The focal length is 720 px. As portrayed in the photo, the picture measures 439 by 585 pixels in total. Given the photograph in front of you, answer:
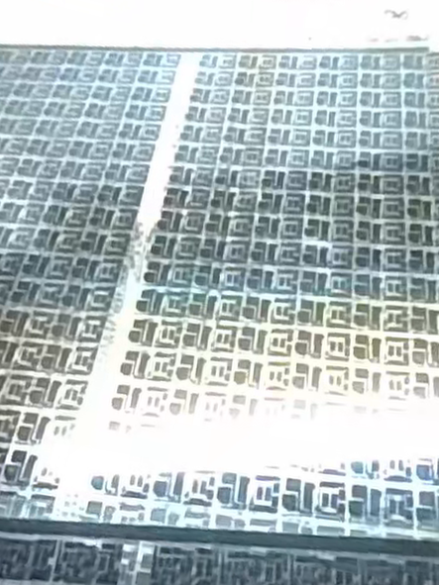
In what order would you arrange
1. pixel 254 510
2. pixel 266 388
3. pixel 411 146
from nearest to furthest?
pixel 254 510 → pixel 266 388 → pixel 411 146

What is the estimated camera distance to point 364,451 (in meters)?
0.249

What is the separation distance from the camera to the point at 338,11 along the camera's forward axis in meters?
0.414

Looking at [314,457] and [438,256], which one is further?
[438,256]

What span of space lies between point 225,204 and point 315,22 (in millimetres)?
153

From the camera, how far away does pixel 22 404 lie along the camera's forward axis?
270 mm

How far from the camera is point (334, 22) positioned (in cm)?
40.7

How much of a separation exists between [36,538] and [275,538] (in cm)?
7.9

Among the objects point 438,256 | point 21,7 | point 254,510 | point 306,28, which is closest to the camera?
point 254,510

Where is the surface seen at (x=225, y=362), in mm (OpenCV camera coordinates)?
(2, 27, 274)

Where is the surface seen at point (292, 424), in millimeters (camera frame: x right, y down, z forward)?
(26, 47, 258)

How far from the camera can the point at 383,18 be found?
405mm

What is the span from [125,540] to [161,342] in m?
0.076

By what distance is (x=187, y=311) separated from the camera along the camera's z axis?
0.291 metres

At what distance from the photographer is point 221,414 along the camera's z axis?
0.860 ft

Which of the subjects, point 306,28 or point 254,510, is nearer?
point 254,510

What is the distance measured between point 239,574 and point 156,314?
10.6cm

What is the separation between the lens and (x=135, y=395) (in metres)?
0.269

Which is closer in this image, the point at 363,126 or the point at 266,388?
the point at 266,388

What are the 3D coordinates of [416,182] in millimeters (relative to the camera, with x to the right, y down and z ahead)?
(90, -50, 325)

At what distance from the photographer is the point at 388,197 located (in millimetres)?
321

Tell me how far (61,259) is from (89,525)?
0.388 feet

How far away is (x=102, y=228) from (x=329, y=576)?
175mm
